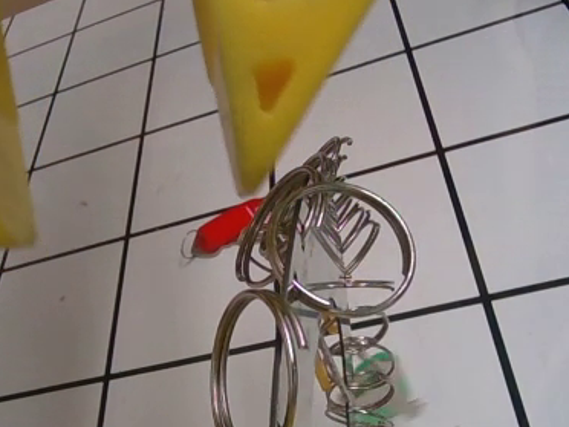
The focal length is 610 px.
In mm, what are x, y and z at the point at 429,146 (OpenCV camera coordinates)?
(82, -38, 352)

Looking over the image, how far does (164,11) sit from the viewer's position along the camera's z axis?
56.8 centimetres

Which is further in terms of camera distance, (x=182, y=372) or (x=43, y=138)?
(x=43, y=138)

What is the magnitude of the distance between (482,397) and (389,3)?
1.009ft

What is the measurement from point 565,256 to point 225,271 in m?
0.174

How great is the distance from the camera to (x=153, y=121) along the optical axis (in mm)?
461

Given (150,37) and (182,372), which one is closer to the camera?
(182,372)

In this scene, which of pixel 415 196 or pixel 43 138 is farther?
pixel 43 138

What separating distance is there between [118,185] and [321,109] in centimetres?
15.1

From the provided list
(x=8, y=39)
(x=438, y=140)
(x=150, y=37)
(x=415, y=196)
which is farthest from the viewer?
(x=8, y=39)

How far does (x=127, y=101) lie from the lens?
49.1 centimetres

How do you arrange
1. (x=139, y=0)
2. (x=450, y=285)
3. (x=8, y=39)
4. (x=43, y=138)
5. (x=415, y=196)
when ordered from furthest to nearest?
1. (x=8, y=39)
2. (x=139, y=0)
3. (x=43, y=138)
4. (x=415, y=196)
5. (x=450, y=285)

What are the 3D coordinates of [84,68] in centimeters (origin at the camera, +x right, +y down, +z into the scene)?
(-18.2, -13.2, 55.2)

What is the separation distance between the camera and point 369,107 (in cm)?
39.0

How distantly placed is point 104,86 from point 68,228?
15.9 centimetres

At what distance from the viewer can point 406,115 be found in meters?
0.374

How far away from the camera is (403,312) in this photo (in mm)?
289

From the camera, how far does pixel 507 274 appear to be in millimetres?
284

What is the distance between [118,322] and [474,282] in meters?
0.197

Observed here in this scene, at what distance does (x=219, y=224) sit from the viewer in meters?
0.359

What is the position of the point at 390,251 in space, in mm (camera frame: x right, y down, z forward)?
(55, 20, 314)

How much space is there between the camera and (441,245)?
30.6cm
